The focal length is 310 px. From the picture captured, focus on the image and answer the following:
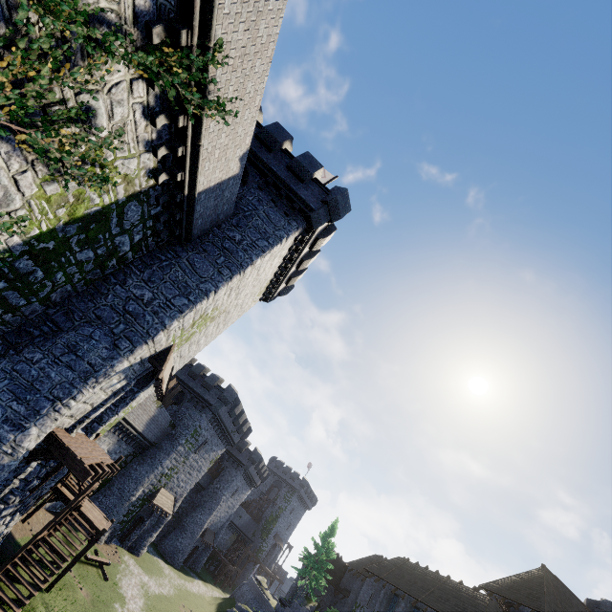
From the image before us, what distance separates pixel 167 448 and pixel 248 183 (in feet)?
91.8

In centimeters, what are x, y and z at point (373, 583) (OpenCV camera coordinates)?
(730, 3010, 3316)

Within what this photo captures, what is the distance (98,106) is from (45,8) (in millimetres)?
2164

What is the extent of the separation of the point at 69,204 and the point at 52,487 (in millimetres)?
15771

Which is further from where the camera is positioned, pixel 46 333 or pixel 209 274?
pixel 209 274

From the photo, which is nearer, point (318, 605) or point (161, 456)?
point (161, 456)

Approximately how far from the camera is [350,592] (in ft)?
127

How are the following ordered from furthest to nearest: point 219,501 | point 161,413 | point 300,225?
point 219,501
point 161,413
point 300,225

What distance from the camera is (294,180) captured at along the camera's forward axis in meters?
17.1

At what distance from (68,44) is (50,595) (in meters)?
24.2

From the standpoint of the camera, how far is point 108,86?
6.61 metres

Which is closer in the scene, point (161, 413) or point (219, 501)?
point (161, 413)

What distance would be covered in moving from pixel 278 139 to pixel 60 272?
12.9 meters

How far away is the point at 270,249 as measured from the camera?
15344mm

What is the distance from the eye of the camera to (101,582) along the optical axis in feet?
71.9

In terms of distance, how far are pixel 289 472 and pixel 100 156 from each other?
78.4 metres

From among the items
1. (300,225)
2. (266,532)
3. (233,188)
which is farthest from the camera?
(266,532)

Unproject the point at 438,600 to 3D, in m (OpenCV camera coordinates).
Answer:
(11.54, 25.61, 26.66)

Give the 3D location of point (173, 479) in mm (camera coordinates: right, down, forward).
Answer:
(-14418, 18894, 33312)

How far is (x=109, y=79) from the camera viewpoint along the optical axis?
653 cm

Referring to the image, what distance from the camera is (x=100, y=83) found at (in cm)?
632

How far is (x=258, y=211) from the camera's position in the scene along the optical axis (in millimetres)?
15883

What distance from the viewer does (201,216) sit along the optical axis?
12758mm
